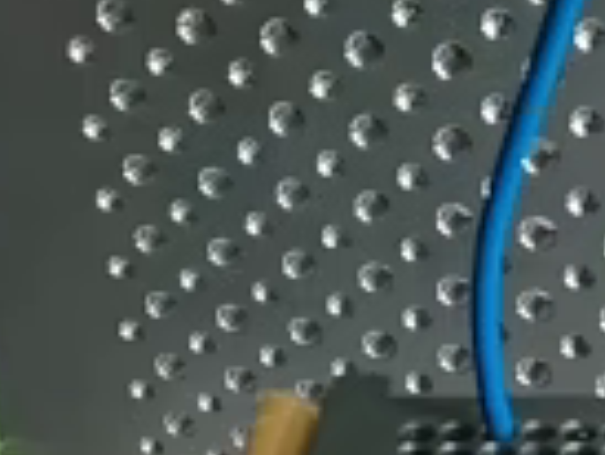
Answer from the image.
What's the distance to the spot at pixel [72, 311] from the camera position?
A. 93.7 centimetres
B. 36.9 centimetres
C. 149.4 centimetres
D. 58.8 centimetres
B
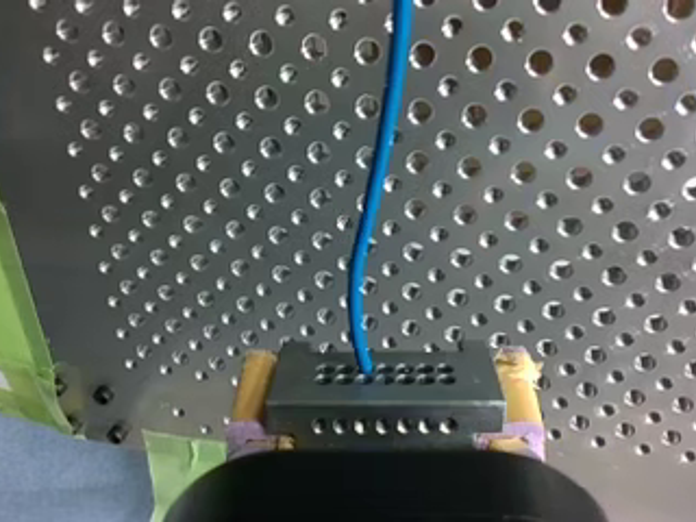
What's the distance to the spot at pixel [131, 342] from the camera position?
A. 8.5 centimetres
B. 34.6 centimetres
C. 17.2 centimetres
B
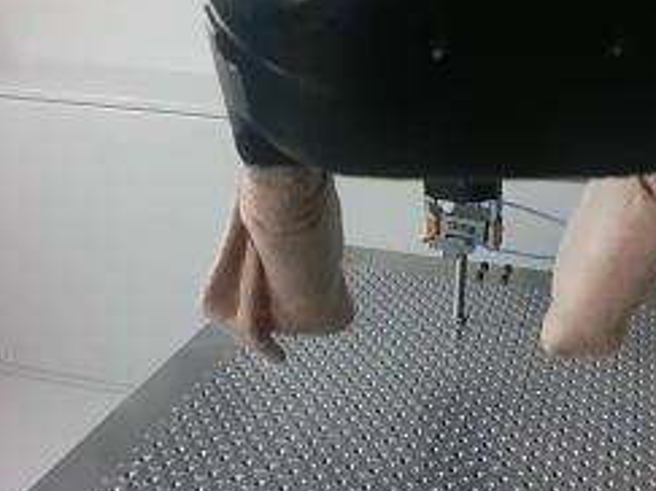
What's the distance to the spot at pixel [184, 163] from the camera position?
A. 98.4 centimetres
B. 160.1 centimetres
B
